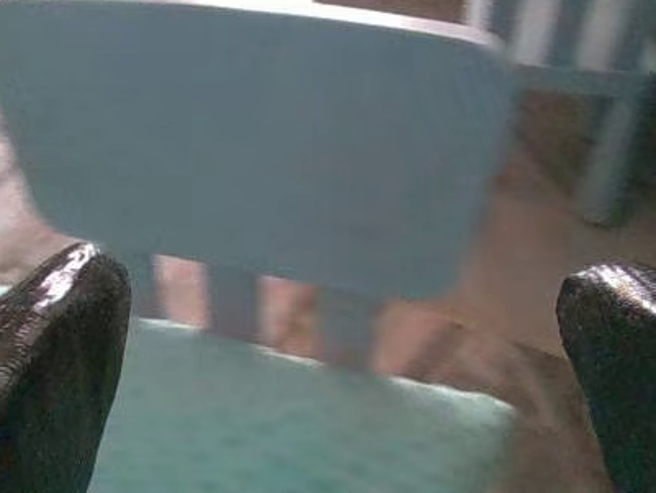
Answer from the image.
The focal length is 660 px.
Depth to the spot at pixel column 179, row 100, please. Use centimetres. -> Approx. 44.7 centimetres
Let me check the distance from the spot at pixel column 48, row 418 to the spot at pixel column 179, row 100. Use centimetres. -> Approx. 40.0 centimetres
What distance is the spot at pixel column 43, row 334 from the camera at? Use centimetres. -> Approx. 7.1 centimetres
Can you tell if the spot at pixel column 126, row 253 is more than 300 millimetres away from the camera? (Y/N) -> Y
